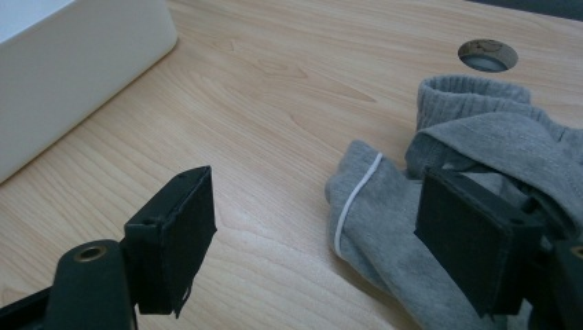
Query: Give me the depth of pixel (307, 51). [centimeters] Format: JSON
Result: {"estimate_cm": 31.4}
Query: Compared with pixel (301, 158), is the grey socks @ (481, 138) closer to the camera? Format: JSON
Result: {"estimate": true}
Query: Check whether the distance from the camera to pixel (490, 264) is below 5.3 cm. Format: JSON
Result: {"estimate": false}
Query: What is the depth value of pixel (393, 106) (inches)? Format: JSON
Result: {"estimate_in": 10.1}
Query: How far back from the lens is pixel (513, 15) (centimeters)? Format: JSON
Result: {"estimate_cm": 30.5}
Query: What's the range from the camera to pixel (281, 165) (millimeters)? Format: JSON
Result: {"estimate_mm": 236}
